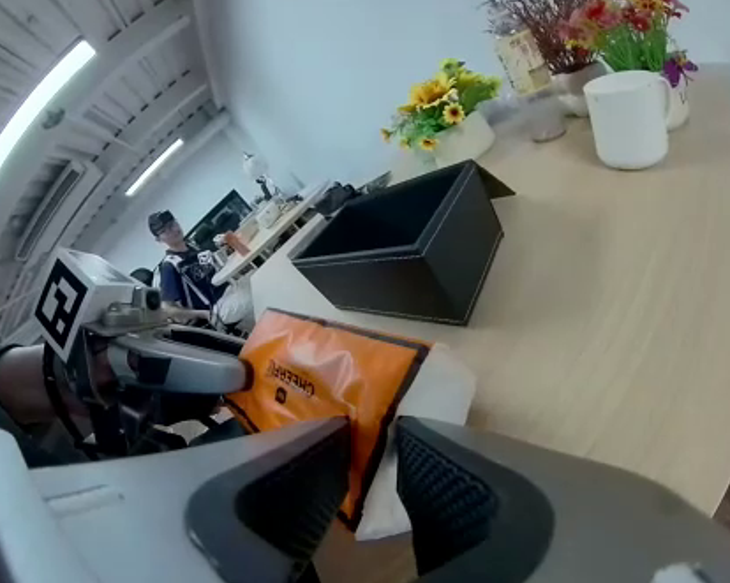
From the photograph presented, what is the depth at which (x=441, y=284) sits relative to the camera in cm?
19.3

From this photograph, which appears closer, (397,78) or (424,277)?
(424,277)

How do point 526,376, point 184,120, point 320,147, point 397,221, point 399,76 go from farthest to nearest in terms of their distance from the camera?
point 184,120 → point 320,147 → point 399,76 → point 397,221 → point 526,376

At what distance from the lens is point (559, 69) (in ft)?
0.975

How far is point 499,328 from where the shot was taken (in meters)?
0.197

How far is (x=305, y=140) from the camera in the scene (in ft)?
7.941

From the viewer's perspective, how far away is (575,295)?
0.171 metres

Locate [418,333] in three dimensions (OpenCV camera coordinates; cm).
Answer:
(5.2, 4.1, 25.0)

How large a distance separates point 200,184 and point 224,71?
237.5 centimetres

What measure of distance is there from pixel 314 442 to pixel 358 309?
0.250 meters

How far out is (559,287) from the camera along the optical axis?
7.27 inches

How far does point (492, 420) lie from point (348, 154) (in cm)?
227.4

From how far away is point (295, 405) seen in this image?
0.134 m

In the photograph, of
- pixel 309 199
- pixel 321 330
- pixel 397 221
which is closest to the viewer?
pixel 321 330

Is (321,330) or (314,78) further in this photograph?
(314,78)

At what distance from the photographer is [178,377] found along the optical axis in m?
0.151

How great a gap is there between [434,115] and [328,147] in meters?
2.083

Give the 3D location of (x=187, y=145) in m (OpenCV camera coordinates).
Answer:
(-3.226, -2.630, 3.938)

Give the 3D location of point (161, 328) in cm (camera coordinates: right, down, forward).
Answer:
(-18.5, 3.4, 20.7)

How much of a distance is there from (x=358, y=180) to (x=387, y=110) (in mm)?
778

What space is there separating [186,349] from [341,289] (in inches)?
7.08

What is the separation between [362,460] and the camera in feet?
0.341

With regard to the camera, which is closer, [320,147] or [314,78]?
[314,78]
